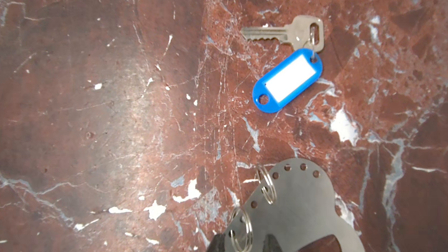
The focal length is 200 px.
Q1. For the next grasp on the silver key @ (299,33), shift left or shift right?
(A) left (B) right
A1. (B)

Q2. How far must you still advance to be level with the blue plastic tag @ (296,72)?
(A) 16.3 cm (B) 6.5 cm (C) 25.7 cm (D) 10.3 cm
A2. (B)

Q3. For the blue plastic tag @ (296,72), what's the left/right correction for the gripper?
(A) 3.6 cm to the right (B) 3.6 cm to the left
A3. (A)

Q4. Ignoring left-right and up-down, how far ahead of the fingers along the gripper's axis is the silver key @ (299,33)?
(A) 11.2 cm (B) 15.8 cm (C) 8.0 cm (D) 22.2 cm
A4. (C)

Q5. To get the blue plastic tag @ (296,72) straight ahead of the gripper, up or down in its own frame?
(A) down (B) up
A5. (B)

